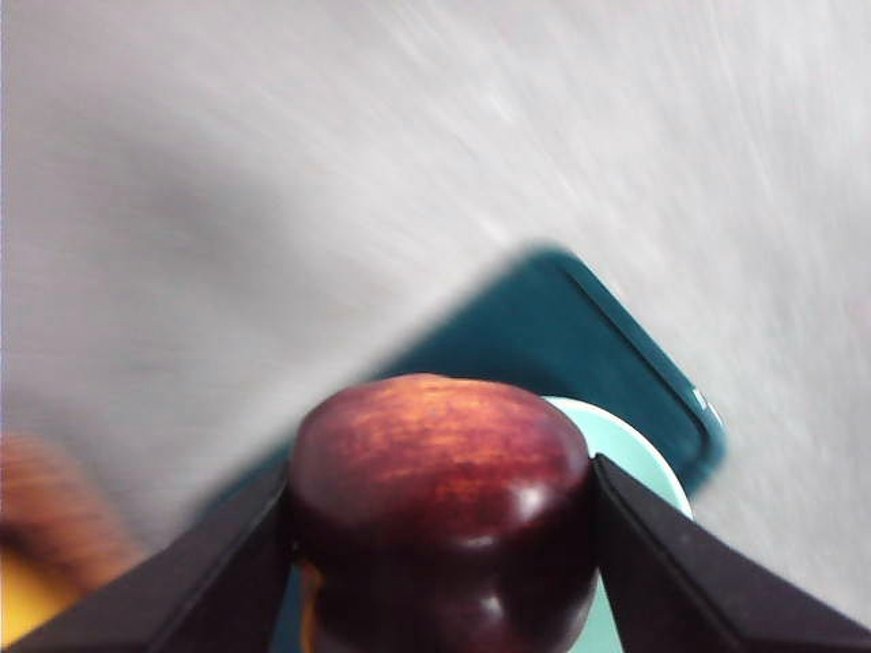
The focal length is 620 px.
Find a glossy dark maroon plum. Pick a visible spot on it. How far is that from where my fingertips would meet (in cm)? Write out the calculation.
Where the fingertips would meet: pixel (450, 475), depth ≈ 12.3 cm
Glossy dark maroon plum: pixel (442, 490), depth ≈ 9.7 cm
Ahead = object depth − fingertip depth = 9.7 − 12.3 = -2.6 cm
Right of the fingertips ≈ -0.1 cm
Down from the fingertips ≈ -0.4 cm
Distance = √(ahead² + right² + down²) = √((-2.6)² + (-0.1)² + (-0.4)²) = 2.6 cm
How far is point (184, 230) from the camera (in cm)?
35.6
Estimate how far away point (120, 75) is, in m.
0.375
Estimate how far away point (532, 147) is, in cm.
41.0
